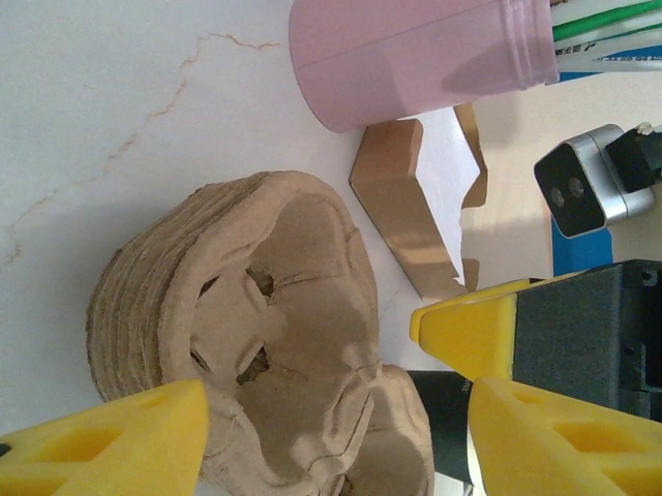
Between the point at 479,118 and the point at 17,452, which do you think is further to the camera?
the point at 479,118

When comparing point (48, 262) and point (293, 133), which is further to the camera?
point (293, 133)

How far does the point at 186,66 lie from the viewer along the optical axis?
0.662ft

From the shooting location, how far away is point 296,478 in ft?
0.459

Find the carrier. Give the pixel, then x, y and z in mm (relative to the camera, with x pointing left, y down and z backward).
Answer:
[279,300], at (24, 25, -190)

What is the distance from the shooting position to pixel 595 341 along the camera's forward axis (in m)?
0.128

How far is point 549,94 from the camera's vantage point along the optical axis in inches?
23.64

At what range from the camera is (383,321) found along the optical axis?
38.4 centimetres

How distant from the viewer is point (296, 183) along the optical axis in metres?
0.143

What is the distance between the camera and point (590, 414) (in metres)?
0.071

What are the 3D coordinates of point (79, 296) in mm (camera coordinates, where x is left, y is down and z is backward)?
(97, 19, -154)

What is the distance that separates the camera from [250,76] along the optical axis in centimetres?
24.2

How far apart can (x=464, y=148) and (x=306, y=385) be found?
43.0 centimetres

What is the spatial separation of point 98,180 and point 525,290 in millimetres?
167

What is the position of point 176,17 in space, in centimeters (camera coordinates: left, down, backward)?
(7.6, -11.3, -19.8)

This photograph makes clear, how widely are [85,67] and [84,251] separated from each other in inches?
2.88

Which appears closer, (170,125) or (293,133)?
(170,125)

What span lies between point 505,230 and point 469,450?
1.409 ft
